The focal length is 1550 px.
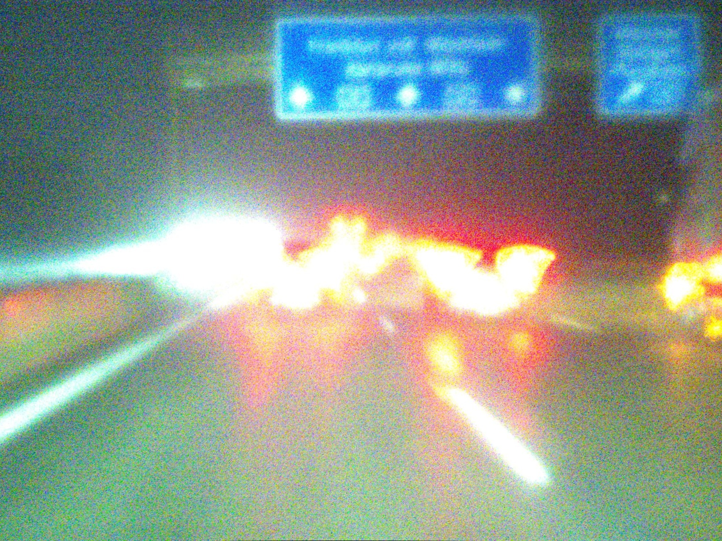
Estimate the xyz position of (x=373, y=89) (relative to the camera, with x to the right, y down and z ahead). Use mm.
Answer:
(439, -6274, 53815)

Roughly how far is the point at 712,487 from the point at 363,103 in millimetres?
44627

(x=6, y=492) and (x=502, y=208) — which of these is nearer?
(x=6, y=492)

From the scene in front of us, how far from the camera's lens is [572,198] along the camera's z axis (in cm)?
5452

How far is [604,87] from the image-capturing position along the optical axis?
5409 centimetres

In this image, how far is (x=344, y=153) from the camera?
177ft

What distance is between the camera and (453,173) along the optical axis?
2132 inches

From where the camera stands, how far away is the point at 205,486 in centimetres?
977

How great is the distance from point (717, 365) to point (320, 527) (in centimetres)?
4745

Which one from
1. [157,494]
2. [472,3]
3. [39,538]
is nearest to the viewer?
[39,538]

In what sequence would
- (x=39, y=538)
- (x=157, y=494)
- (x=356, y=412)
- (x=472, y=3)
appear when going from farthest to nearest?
(x=472, y=3) → (x=356, y=412) → (x=157, y=494) → (x=39, y=538)

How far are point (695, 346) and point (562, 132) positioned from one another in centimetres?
878

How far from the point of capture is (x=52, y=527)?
8175 millimetres

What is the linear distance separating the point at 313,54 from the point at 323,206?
5.28 metres

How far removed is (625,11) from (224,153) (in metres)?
14.8

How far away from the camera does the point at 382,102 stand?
53.8 meters

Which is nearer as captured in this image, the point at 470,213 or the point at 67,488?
the point at 67,488

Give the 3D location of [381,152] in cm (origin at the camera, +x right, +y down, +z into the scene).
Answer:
(71, -410, 5395)

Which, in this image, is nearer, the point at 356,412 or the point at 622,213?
the point at 356,412

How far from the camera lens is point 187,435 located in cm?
1220

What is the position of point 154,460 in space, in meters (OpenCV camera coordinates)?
(-1.47, 1.35, 11.02)

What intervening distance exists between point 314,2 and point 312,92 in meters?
3.07

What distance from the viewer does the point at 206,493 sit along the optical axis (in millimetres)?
9359
